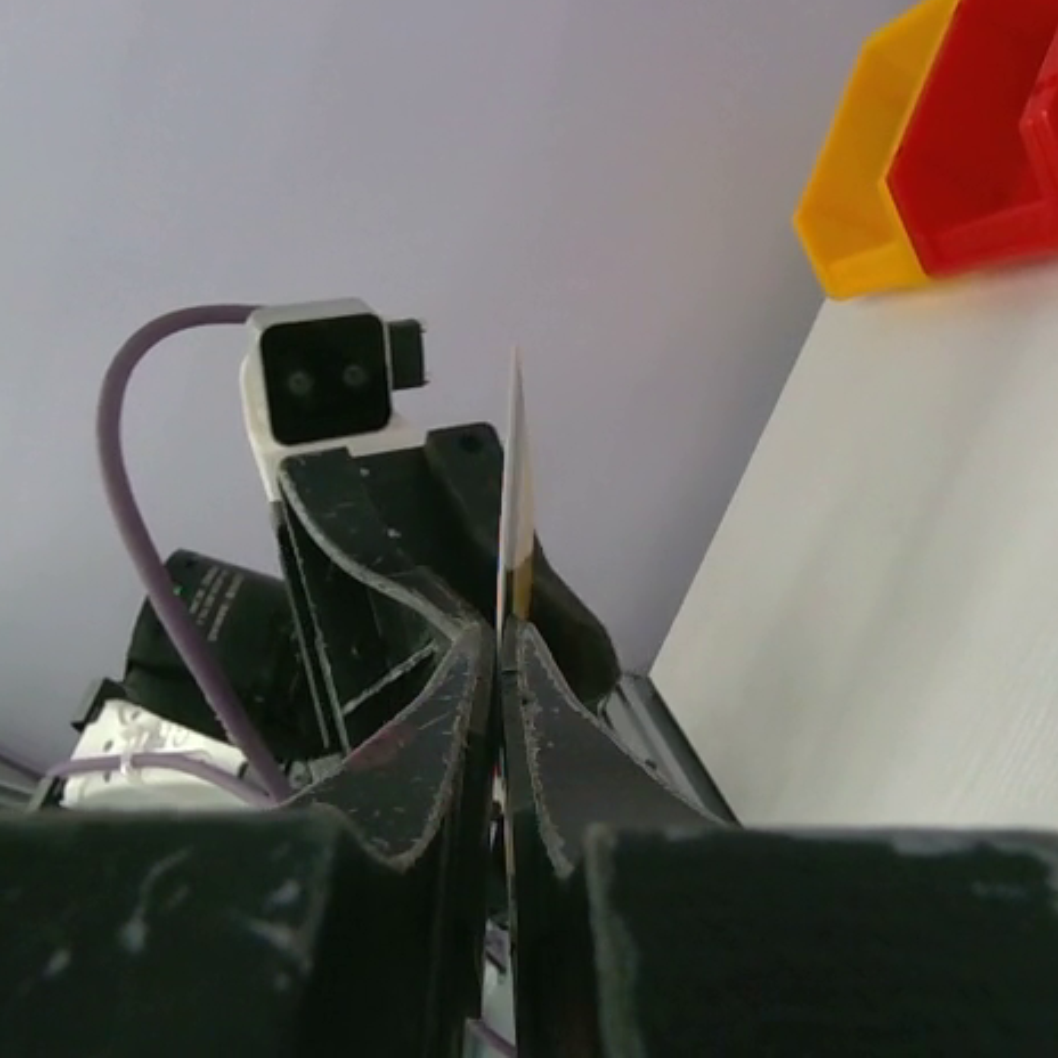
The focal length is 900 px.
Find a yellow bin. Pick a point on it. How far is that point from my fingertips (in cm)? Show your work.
Where the fingertips would meet: at (501, 639), depth ≈ 14.9 cm
Yellow bin: at (851, 231), depth ≈ 65.2 cm
Ahead = object depth − fingertip depth = 65.2 − 14.9 = 50.3 cm
Right of the fingertips ≈ 24.4 cm
Down from the fingertips ≈ -23.1 cm
Distance = √(ahead² + right² + down²) = √(50.3² + 24.4² + (-23.1)²) = 60.5 cm
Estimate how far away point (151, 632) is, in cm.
31.4
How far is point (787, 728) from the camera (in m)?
0.562
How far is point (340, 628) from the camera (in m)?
0.249
